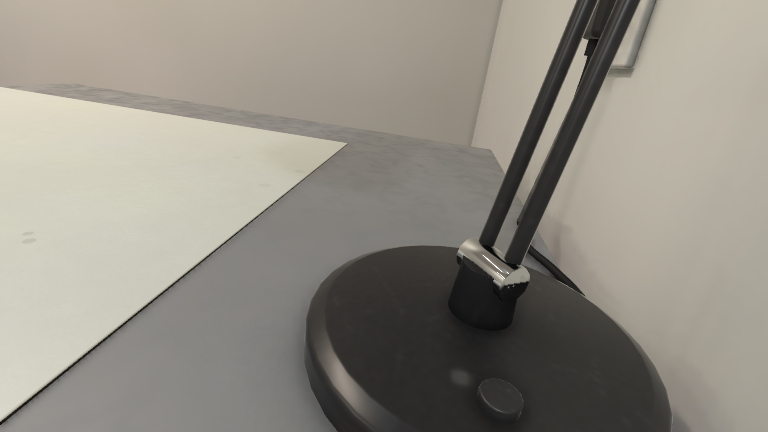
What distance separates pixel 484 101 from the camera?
1.286 m

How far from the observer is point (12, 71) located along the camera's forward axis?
63.73 inches

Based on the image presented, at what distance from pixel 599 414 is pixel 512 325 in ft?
0.161

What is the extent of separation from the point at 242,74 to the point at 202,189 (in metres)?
1.312

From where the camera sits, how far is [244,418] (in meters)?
0.144

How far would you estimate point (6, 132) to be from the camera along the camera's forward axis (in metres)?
0.424

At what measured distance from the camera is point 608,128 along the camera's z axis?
345mm

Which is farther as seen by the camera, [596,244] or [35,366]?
[596,244]

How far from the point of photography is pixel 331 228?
0.308 m

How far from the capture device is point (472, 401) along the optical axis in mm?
141

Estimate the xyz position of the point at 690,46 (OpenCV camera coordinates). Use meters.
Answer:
(0.199, -0.110, 0.249)

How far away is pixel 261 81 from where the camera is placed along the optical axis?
1484 millimetres

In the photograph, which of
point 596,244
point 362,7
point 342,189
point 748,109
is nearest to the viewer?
point 748,109

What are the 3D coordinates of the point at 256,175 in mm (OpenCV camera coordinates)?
(-133, -42, 400)

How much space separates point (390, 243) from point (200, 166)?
0.774 feet

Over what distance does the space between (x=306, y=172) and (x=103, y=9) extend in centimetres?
161.5

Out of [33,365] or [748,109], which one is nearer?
[33,365]

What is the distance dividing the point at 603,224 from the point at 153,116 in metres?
0.628

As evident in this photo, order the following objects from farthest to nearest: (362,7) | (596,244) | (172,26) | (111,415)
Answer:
(172,26) > (362,7) > (596,244) > (111,415)

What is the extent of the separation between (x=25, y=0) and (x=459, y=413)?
7.146 feet

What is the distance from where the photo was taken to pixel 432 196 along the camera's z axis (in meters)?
0.417

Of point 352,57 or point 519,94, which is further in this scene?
point 352,57

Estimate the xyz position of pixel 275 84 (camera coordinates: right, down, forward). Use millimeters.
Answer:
(-418, -507, 1481)
